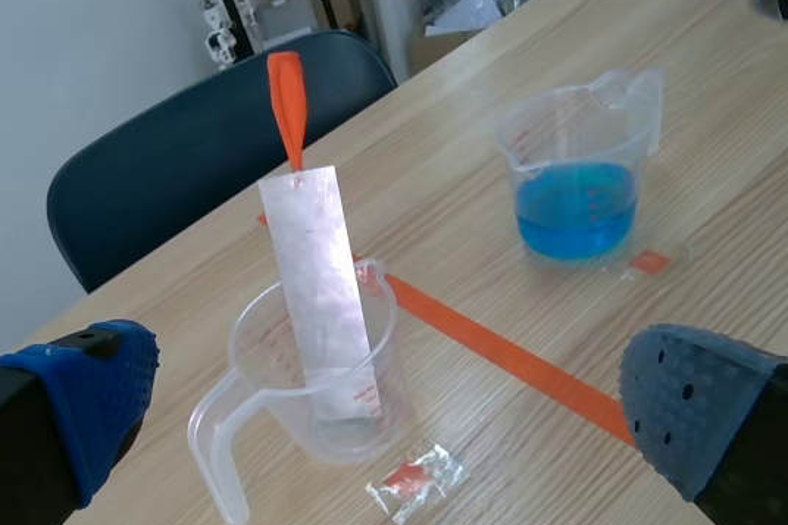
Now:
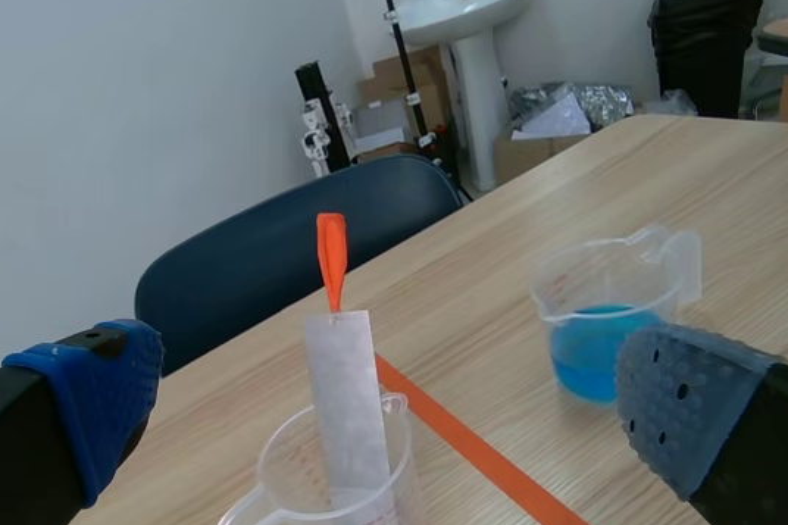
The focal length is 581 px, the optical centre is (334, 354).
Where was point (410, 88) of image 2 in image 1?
out of view
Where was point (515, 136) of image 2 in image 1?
[428, 31]
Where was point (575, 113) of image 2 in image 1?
[487, 5]
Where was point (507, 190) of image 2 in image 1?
[440, 67]
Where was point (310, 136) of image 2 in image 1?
[215, 36]
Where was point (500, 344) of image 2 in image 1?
[458, 217]
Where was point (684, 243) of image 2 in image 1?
[648, 85]
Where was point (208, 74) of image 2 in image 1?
out of view
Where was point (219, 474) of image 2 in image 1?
[175, 379]
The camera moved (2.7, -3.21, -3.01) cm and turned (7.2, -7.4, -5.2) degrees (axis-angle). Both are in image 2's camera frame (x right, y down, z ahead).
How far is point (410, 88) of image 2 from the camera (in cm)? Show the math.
Match in image 1: out of view, so can't triangulate
Depth by eye ≈ 185.5 cm
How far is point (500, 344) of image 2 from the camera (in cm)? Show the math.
Match in image 1: (458, 217)
Lens distortion: small
Corrected for the turn = (458, 217) rotated by (-7.2, 7.4, 5.2) degrees = (545, 304)
Shift in x = 545 - 500 = 45 px
Pixels from centre = 545 - 334 = 211 px
Depth = (focal length * move right - pixels from centre * move ahead) / shift = (581 * 2.7 - 211 * (-3.01)) / 45 = (1568.7 - (-635.11)) / 45 = 2203.81 / 45 = 49.0 cm
